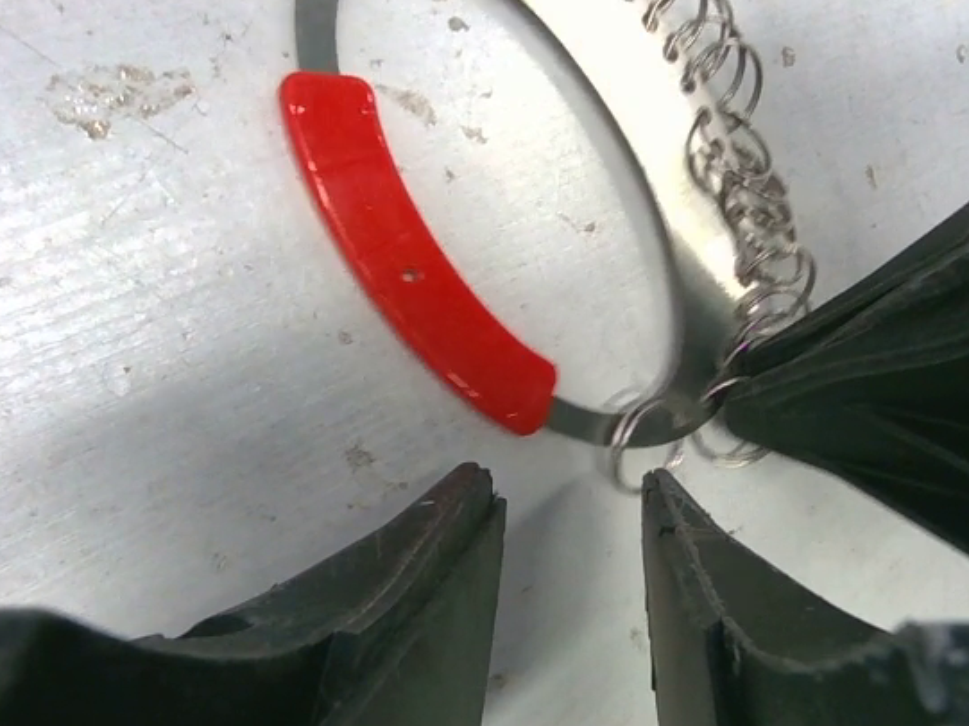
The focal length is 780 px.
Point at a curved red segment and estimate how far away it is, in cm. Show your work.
Location: (493, 370)
Endpoints: (292, 74), (528, 433)
Size in pixels = sqrt((528 - 292)^2 + (433 - 74)^2) = 430 px
Real size: about 8.3 cm
Distance from the camera = focal length * real size / size in pixels = 780 * 8.3 / 430 = 15.1 cm
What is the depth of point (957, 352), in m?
0.124
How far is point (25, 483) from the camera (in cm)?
12.3
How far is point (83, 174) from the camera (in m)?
0.127
